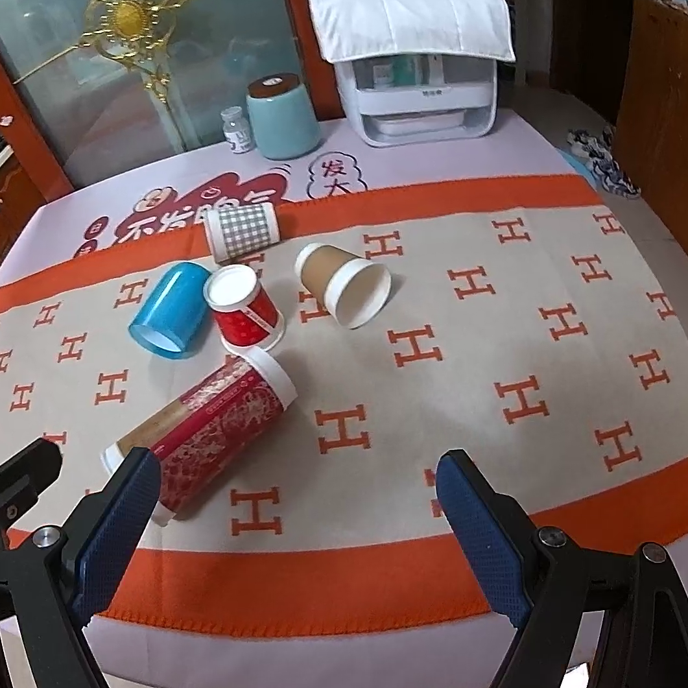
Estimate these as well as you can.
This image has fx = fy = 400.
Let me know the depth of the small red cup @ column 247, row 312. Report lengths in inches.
15.3 in.
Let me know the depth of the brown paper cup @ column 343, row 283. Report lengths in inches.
14.7 in.
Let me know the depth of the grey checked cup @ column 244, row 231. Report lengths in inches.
18.9 in.
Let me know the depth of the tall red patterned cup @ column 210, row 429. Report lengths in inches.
12.5 in.
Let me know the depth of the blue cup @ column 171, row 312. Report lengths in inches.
16.6 in.
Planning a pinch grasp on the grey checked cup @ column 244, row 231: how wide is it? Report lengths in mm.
92 mm.
